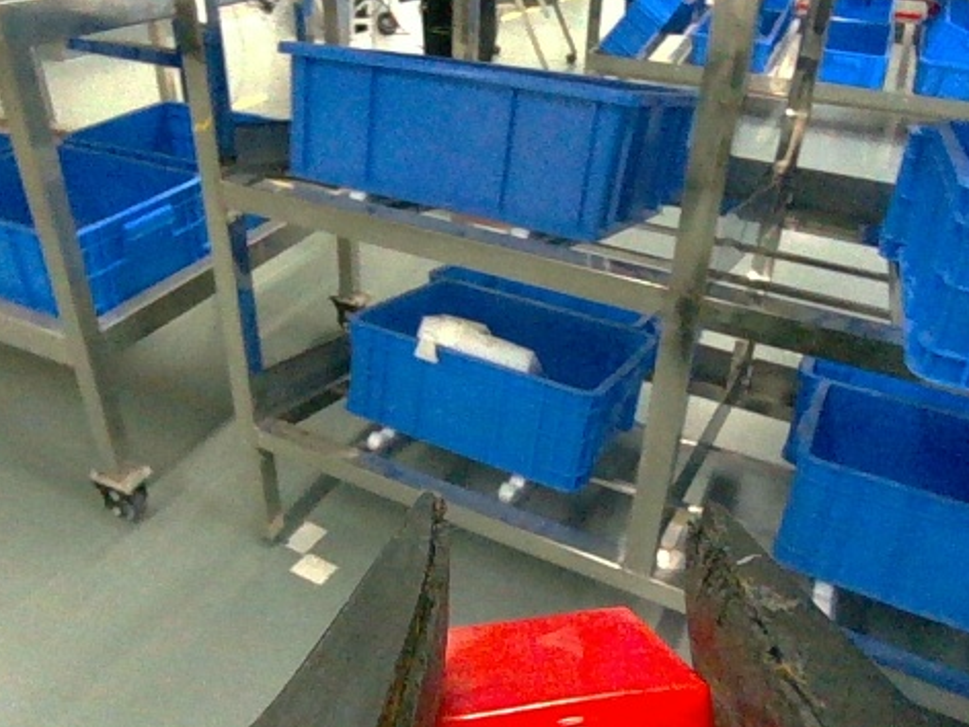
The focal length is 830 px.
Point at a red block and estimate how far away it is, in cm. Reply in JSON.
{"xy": [575, 719], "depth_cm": 8.4}
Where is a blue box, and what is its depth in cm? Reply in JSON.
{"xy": [543, 428], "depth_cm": 117.8}
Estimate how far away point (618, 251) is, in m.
0.982
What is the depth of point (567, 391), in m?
1.151
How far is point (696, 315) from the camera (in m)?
0.869
